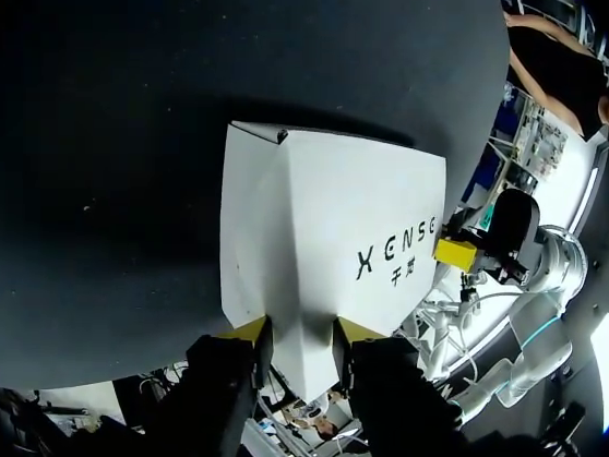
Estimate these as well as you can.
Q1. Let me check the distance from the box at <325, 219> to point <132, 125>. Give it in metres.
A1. Best guess: 0.092 metres.

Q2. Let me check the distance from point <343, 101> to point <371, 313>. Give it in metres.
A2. Best guess: 0.139 metres.

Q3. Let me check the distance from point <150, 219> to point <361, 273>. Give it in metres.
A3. Best guess: 0.115 metres.

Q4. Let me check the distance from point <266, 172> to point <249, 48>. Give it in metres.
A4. Best guess: 0.062 metres.

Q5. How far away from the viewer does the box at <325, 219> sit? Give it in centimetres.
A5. Maybe 9.3 centimetres.

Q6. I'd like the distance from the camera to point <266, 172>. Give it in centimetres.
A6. The camera is 8.5 centimetres from point <266, 172>.

